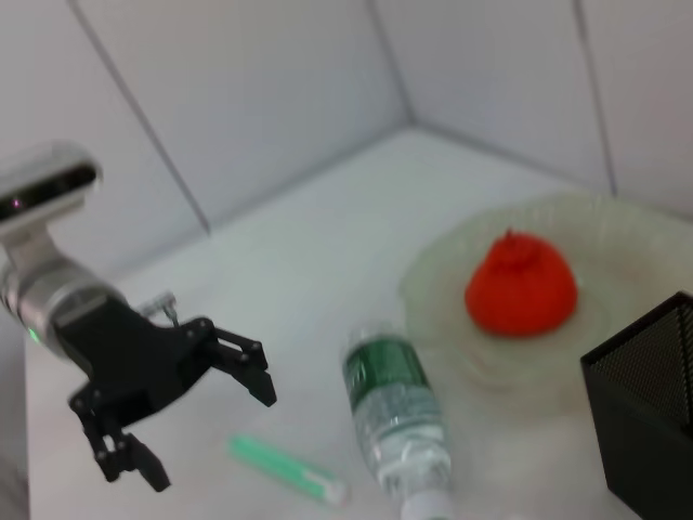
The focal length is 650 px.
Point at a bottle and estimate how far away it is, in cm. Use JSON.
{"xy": [406, 424], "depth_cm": 41.2}
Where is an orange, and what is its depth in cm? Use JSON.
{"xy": [522, 284], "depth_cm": 49.5}
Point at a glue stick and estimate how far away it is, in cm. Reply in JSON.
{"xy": [287, 469], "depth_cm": 47.4}
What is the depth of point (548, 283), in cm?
49.2
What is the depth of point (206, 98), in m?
0.840
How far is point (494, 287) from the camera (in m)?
0.505
